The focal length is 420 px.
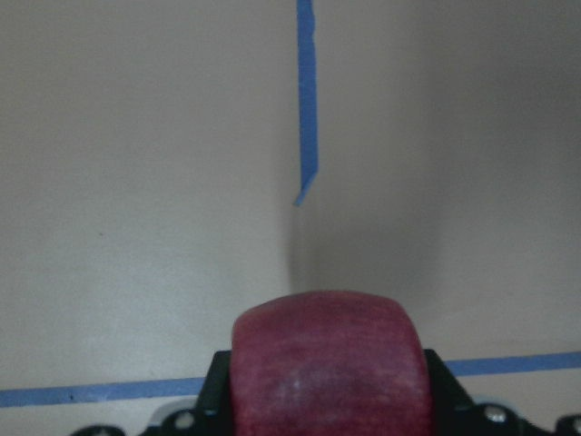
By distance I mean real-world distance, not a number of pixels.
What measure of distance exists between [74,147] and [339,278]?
159 millimetres

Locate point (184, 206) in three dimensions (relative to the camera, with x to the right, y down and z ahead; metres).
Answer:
(-0.059, -0.006, 0.230)

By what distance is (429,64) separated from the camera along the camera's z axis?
0.230 m

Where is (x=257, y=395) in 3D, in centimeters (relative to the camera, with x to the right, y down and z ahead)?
(-1.1, 5.4, 12.7)

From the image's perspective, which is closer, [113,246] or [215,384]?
[215,384]

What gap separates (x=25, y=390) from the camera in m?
0.233

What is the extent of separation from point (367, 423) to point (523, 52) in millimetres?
214

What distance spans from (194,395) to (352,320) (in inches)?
5.48

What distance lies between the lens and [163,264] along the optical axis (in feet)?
0.759

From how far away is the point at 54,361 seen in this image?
0.763 ft

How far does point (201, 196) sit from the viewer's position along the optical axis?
230 mm

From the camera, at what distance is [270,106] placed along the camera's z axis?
0.747ft

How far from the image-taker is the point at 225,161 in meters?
0.229

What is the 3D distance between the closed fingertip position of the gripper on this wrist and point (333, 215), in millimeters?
95

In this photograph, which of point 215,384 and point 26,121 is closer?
point 215,384

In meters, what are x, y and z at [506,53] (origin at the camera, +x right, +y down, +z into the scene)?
(0.117, -0.091, 0.231)

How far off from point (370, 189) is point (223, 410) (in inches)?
5.74

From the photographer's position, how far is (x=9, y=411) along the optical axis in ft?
0.767

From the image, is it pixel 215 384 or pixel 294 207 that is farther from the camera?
pixel 294 207

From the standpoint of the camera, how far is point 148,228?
229 mm

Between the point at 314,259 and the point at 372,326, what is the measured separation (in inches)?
3.85

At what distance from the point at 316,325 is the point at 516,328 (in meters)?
0.163

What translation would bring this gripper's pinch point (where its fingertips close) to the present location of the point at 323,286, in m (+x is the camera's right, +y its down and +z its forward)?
(0.006, -0.019, 0.076)

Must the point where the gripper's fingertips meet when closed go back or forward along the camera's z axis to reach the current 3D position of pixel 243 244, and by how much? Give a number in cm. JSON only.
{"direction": "forward", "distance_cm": 7.3}

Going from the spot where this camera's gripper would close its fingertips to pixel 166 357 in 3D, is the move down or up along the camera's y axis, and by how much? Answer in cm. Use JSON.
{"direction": "down", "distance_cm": 2.0}
